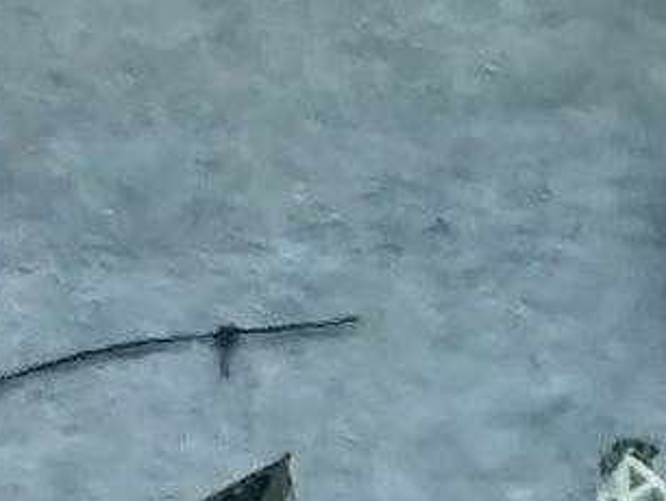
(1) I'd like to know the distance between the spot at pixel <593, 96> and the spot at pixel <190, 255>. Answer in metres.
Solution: About 0.106 m apart.
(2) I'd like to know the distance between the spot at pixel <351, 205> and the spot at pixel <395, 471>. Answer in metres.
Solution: About 0.067 m apart.
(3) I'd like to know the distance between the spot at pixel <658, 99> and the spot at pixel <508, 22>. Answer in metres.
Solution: About 0.039 m apart.
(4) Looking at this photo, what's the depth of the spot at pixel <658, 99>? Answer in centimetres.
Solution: Close to 23.4 cm.
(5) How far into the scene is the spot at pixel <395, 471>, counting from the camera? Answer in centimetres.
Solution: About 24.2 cm.
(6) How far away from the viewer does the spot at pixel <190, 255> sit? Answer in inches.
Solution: 10.0 in or so.
